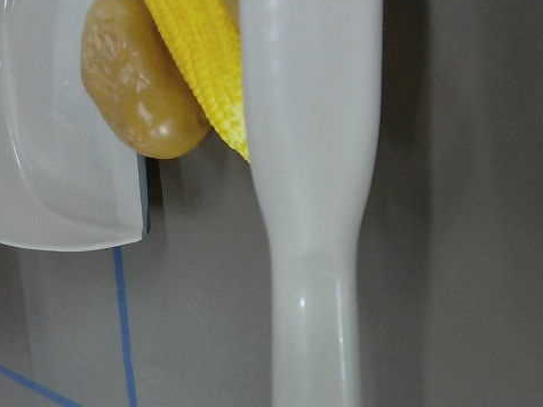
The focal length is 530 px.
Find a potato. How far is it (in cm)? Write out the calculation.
Location: (137, 79)
Opposite edges: (92, 4), (174, 156)
Size in pixels = sqrt((174 - 92)**2 + (156 - 4)**2) = 173 px
Physical size ~ 8.4 cm
Distance from the camera = focal length * physical size / size in pixels = 530 * 8.4 / 173 = 25.7 cm
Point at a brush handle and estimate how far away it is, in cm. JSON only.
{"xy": [309, 206], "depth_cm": 14.1}
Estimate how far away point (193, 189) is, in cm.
30.7
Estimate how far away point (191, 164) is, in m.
0.305
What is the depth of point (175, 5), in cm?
22.7
